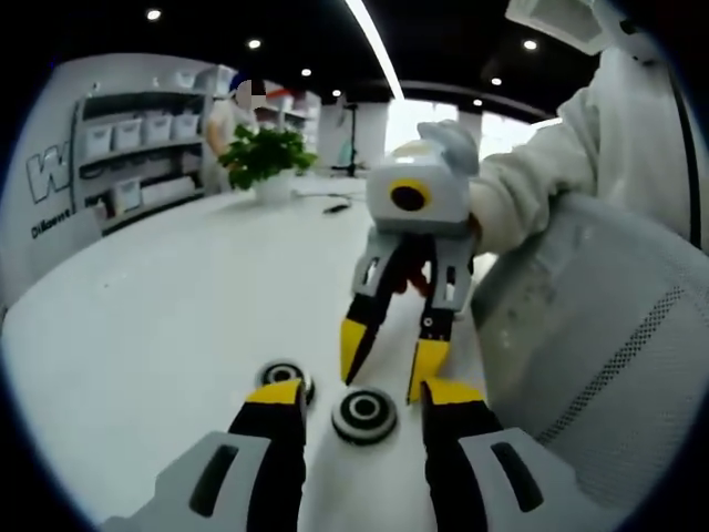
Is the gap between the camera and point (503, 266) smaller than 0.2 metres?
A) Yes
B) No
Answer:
B) No
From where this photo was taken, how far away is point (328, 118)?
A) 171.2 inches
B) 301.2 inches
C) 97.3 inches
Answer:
A) 171.2 inches
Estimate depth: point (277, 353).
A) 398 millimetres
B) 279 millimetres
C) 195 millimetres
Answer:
C) 195 millimetres
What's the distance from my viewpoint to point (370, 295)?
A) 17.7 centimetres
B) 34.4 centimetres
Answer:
A) 17.7 centimetres
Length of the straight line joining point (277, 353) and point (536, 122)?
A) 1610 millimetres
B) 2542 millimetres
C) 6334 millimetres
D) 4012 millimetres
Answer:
C) 6334 millimetres
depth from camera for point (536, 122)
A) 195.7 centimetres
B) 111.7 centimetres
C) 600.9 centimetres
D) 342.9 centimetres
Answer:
D) 342.9 centimetres
